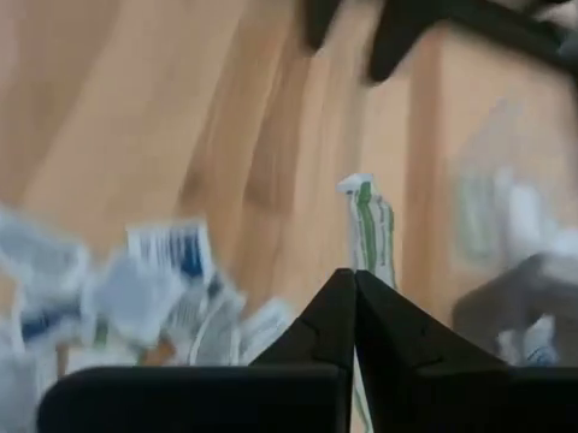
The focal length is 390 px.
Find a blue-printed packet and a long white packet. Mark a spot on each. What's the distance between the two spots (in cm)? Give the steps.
Blue-printed packet: at (172, 245), depth ≈ 25.6 cm
Long white packet: at (9, 244), depth ≈ 22.7 cm
Gap across the image ≈ 8.6 cm
Depth gap = 25.6 - 22.7 = 2.9 cm
Straight-line distance = sqrt(gap across the image^2 + depth gap^2) = sqrt(8.6^2 + 2.9^2) = 9.1 cm
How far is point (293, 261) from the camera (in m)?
0.281
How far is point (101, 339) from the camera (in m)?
0.216
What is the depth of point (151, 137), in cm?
28.3
